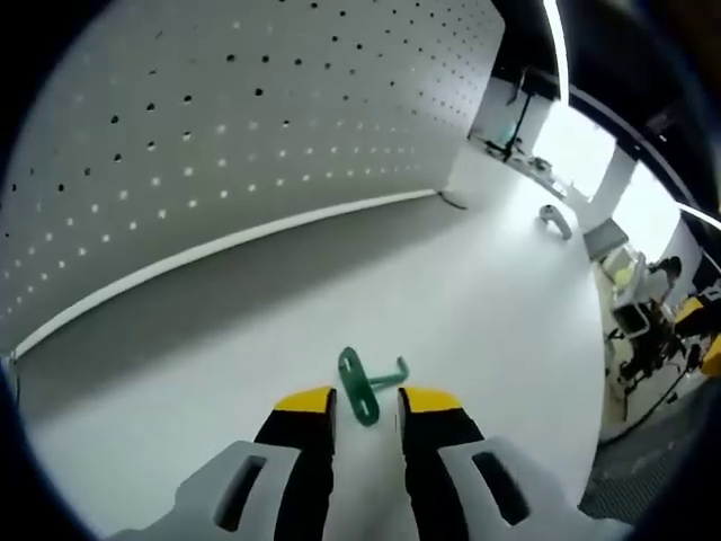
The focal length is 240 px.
Question: What is the distance between the camera and the surface at x=347, y=265, in inches? Just the number.
Answer: 7.9

Question: From this vantage point, how far off is the surface at x=367, y=362, in inches? Just the number.
Answer: 5.6

Question: Find the distance between the surface at x=237, y=271 and the camera. Report lengths in inches. Just the number.
Answer: 6.6

Question: closest to cam between the surface at x=406, y=165 and the surface at x=214, y=98?
Answer: surface at x=214, y=98

Question: How far into the scene is the surface at x=510, y=259, counting from the camera, in inches? Just the number.
Answer: 11.4

Question: How distant is the surface at x=347, y=265 from the surface at x=367, y=362, in inches? Just the number.
Answer: 3.4

Question: How distant is the surface at x=406, y=165 from the surface at x=214, y=98, in inches? Just the number.
Answer: 9.4

Question: Could you tell me how far apart the surface at x=510, y=259 and the surface at x=237, y=271 really are, in inches? Just the number.
Answer: 12.9

